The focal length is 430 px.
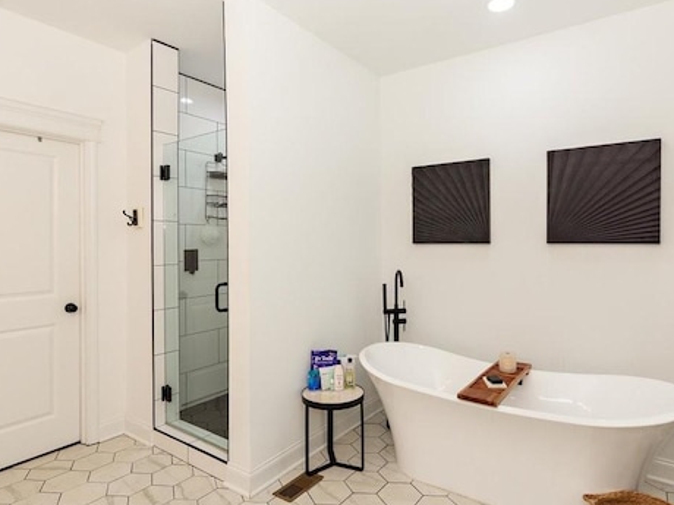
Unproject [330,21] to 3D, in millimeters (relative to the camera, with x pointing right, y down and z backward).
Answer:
(-34, -1396, -2560)

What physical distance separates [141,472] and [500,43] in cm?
345

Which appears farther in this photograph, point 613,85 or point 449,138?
point 449,138

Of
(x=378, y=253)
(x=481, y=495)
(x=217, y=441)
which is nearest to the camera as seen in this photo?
(x=481, y=495)

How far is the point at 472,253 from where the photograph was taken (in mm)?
2927

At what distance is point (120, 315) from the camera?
3.09m

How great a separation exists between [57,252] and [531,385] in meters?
3.00

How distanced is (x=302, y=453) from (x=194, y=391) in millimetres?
950

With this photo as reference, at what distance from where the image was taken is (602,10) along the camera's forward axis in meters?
2.33

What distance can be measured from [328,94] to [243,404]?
199 centimetres

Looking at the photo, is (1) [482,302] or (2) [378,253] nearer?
(1) [482,302]

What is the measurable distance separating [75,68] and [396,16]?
2.05m

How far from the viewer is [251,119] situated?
90.2 inches

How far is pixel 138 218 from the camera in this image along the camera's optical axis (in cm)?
295

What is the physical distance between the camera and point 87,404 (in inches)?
115

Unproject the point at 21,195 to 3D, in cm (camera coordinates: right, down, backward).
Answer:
(-187, -34, -265)

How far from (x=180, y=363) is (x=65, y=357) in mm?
697

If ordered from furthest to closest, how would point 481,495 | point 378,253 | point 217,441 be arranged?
point 378,253 > point 217,441 > point 481,495

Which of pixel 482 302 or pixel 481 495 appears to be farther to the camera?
pixel 482 302

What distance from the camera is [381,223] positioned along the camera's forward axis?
134 inches

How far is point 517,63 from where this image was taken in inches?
106

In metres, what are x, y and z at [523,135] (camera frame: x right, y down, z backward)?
(1.21, -0.76, -2.69)

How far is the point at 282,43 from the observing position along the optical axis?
2485mm
